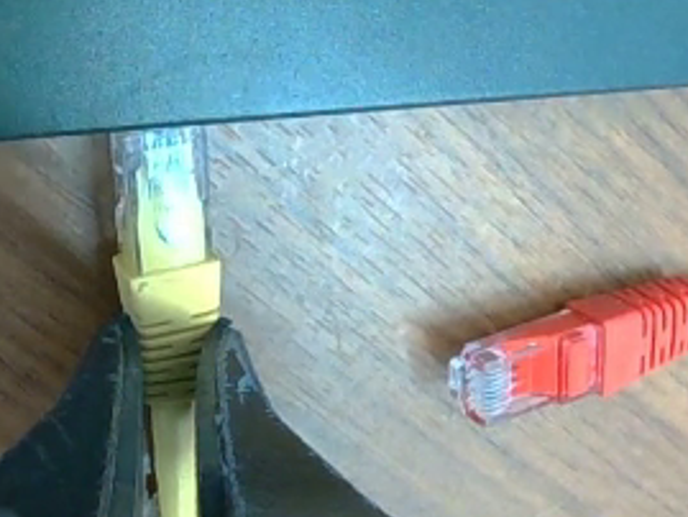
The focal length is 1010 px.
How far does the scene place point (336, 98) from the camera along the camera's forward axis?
4.88 inches

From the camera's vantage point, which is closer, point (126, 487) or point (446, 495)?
point (126, 487)

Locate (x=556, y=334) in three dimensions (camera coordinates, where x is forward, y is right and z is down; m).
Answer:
(0.160, 0.032, 0.011)

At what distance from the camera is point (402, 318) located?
164mm

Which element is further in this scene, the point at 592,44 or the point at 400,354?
the point at 400,354

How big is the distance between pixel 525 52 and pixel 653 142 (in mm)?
48

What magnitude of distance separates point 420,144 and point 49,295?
0.199 feet

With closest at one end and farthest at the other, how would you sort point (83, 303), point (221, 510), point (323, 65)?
point (221, 510) < point (323, 65) < point (83, 303)

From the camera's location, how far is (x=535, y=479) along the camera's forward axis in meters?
0.180

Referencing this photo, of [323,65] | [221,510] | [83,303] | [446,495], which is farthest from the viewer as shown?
[446,495]

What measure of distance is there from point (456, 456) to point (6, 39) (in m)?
0.103

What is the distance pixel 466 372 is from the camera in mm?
159

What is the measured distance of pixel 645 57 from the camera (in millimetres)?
138

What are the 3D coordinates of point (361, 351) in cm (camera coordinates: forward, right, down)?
(16.3, 0.2, 1.5)

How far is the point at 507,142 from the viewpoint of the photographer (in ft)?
0.532

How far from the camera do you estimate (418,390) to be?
168 mm

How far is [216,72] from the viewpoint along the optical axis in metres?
0.118

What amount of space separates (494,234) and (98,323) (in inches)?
2.52

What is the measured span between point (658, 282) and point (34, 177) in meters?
0.101

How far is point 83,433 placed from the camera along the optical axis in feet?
0.319

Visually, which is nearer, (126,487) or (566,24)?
(126,487)

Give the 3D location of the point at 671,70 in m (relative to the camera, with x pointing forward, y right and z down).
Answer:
(0.139, 0.042, -0.025)

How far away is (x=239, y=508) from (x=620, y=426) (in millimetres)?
115
